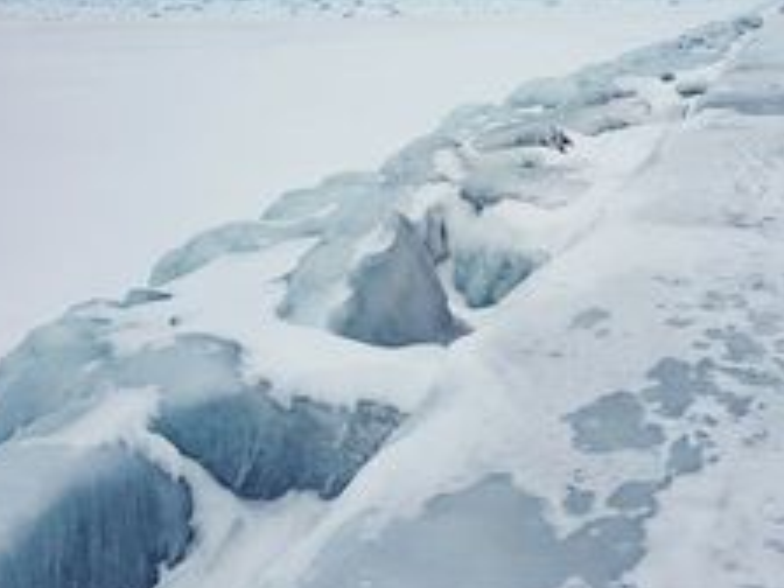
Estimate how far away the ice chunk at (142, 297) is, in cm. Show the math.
Edge pixels: (118, 303), (172, 295)
True span ≈ 37.7 cm
Span in the image = √((172 - 118)² + (303 - 295)²) = 55 px
Focal length ≈ 1130 px
Distance from the camera = focal length · true span / span in the image = 1130 · 37.7 / 55 = 774.6 cm
